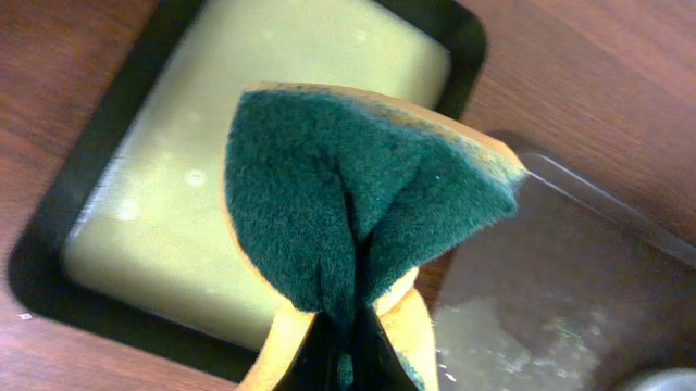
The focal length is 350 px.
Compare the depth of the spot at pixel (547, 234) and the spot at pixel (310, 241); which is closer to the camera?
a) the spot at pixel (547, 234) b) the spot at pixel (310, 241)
b) the spot at pixel (310, 241)
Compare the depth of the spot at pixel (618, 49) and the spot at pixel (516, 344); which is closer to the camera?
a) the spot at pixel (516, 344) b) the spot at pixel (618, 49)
a) the spot at pixel (516, 344)
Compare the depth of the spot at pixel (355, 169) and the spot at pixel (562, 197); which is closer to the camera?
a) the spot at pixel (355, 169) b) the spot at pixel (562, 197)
a) the spot at pixel (355, 169)
